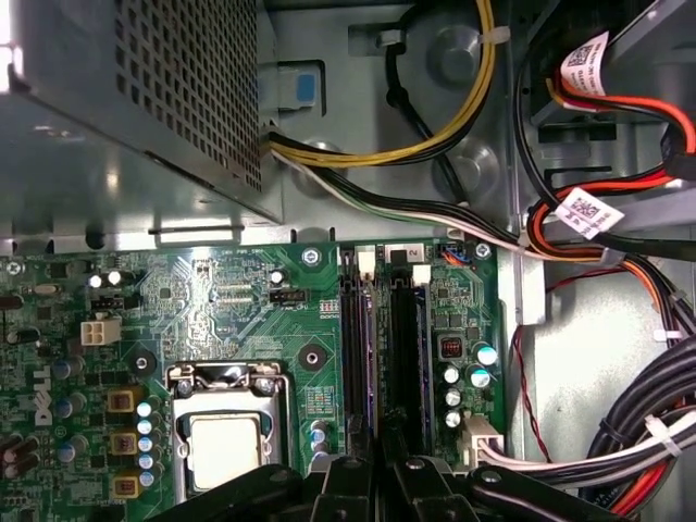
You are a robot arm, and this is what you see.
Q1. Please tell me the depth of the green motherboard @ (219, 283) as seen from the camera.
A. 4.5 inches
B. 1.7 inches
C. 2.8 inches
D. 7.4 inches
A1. D.

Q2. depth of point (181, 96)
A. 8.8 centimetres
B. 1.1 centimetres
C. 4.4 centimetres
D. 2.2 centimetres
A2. A.

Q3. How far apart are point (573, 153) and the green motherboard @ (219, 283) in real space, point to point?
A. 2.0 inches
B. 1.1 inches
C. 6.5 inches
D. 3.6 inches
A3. C.

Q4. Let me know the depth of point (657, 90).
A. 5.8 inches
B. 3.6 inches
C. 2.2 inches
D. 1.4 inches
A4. A.

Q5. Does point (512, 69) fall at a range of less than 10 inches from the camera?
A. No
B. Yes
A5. B.

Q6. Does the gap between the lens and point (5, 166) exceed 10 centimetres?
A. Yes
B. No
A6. B.

